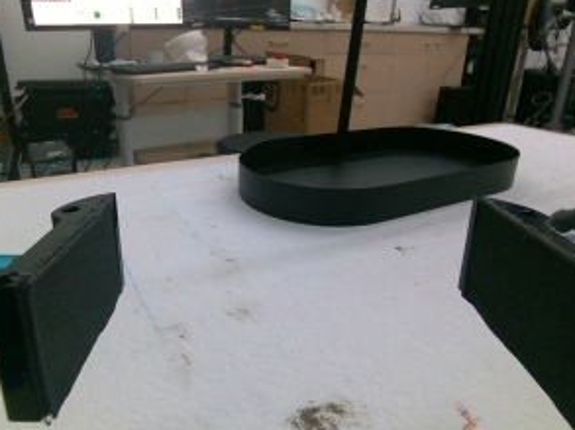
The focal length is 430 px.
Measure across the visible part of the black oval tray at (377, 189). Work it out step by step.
Actual span ≈ 27.8 cm
Opposite edges: (240, 189), (517, 162)
Span in the image = √((517 - 240)² + (189 - 162)²) = 278 px
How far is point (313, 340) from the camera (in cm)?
21.3
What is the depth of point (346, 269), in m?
0.287
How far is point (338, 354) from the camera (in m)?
0.204
